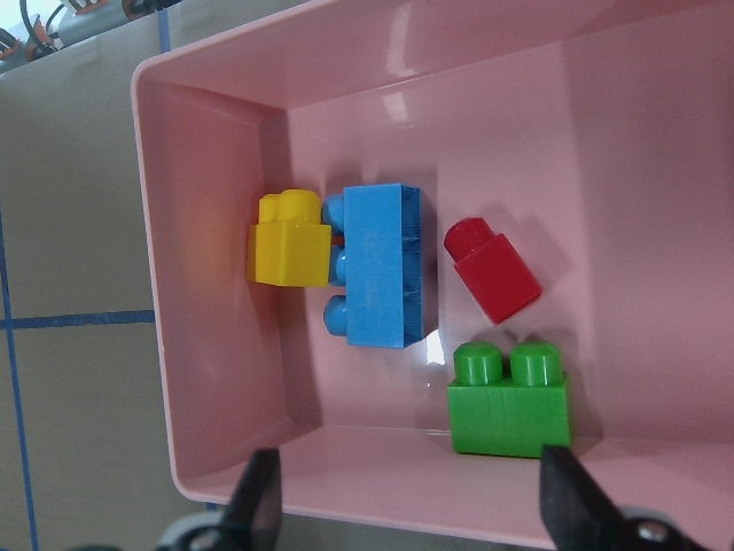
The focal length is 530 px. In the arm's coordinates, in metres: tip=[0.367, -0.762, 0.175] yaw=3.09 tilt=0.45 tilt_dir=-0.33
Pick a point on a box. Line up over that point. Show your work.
Box: pixel (564, 121)
Spot straight below the gripper: (503, 382)
Offset right in the picture ~ 0.034 m
Offset up in the picture ~ 0.141 m
Picture right, in the arm's axes = (cos(yaw), sin(yaw)) = (cos(3.09), sin(3.09)) = (-0.999, 0.052)
Picture up, in the arm's axes = (-sin(yaw), cos(yaw)) = (-0.052, -0.999)
Move = offset right * picture right + offset up * picture up = 0.034 * (-0.999, 0.052) + 0.141 * (-0.052, -0.999) = (-0.041, -0.139) m
New position = tip + move = (0.367, -0.762) + (-0.041, -0.139) = (0.326, -0.901) m
Distance to move = sqrt((-0.041)**2 + (-0.139)**2) = 0.145 m
Lined up before the move (within 0.02 m)? 0.145 >= 0.02, so no
